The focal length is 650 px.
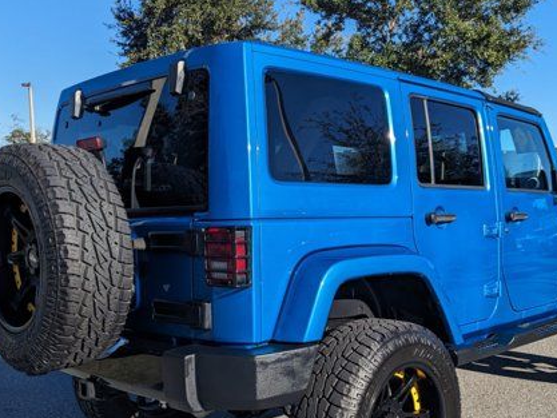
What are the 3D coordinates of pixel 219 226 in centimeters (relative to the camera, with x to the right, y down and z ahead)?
(-23, 7, 259)

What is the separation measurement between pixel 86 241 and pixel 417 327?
1.47 meters

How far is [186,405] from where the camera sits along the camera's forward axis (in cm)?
251

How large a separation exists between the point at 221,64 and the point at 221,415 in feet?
8.66

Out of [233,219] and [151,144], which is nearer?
[233,219]

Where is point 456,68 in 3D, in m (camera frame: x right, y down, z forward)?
(4.46, -3.51, 16.36)

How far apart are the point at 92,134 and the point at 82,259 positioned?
116 centimetres

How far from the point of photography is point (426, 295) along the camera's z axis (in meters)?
3.24

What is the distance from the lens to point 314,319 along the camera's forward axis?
2.56 metres

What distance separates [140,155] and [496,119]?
2250 millimetres

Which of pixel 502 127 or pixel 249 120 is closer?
pixel 249 120

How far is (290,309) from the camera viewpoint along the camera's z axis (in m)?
2.61

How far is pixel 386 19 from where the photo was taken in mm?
17297

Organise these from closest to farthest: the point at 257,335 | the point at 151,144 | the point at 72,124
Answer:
the point at 257,335 → the point at 151,144 → the point at 72,124

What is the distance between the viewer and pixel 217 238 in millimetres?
2595

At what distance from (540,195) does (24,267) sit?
320 centimetres

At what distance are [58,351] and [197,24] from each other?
1648cm

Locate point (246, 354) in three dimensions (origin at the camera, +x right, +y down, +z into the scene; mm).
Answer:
(-123, 560, 2473)

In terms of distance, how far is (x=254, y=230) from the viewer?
2.56m

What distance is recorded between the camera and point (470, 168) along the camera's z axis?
373 centimetres

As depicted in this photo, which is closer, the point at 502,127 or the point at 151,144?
the point at 151,144

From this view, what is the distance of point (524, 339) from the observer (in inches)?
149

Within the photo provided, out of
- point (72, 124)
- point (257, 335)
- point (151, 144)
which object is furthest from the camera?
point (72, 124)
